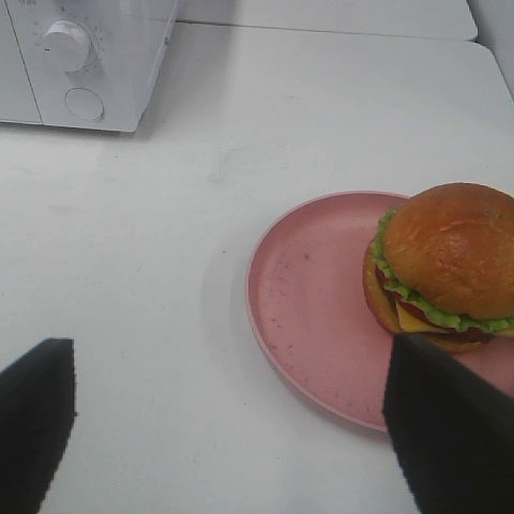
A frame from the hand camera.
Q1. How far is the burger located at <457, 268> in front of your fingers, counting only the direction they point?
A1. Approx. 208 mm.

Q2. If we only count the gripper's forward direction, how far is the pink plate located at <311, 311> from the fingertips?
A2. Approx. 259 mm.

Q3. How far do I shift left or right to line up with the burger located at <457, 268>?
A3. Approximately 148 mm right.

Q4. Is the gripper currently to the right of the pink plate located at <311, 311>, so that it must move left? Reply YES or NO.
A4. NO

